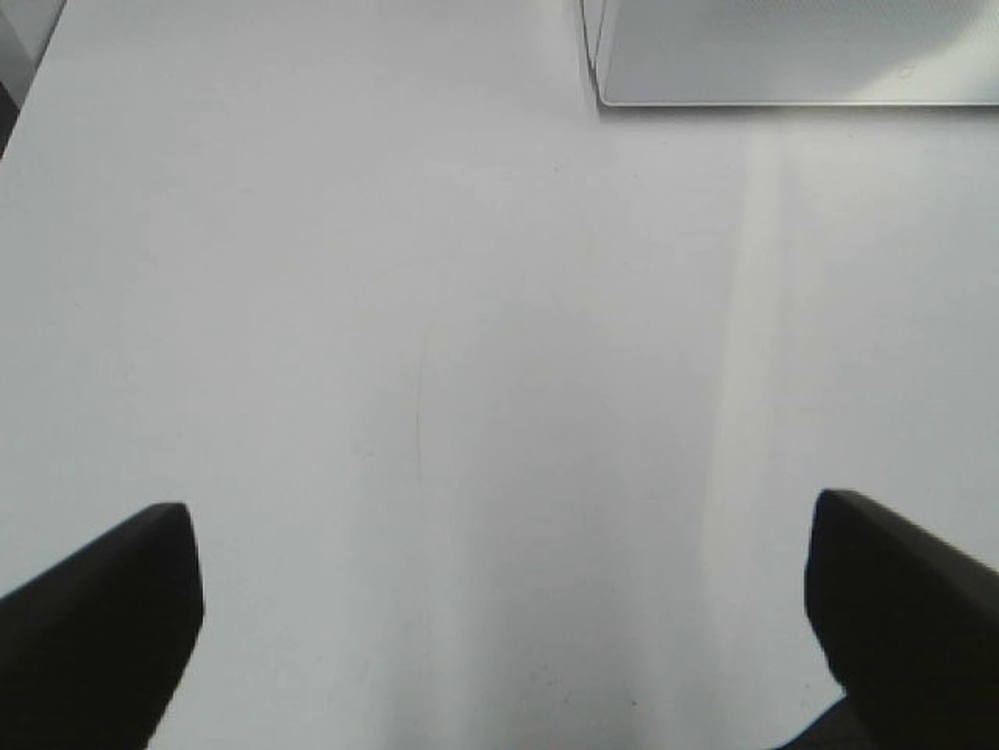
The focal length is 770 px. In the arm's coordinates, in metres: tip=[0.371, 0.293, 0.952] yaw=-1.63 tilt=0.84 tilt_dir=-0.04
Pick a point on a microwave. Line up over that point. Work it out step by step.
Microwave: pixel (782, 63)
Going straight down, the gripper lands at: (493, 665)
Offset right in the picture ≈ 0.162 m
Offset up in the picture ≈ 0.316 m
Picture right, in the arm's axes = (cos(yaw), sin(yaw)) = (cos(-1.63), sin(-1.63)) = (-0.059, -0.998)
Picture up, in the arm's axes = (-sin(yaw), cos(yaw)) = (0.998, -0.059)
Move = offset right × picture right + offset up × picture up = 0.162 × (-0.059, -0.998) + 0.316 × (0.998, -0.059) = (0.306, -0.180) m
Goal = tip + move = (0.371, 0.293) + (0.306, -0.180) = (0.677, 0.113) m
Distance to move = √(0.306² + (-0.180)²) = 0.355 m
Lined up to begin with (within 0.02 m)? 0.355 ≥ 0.02, so no
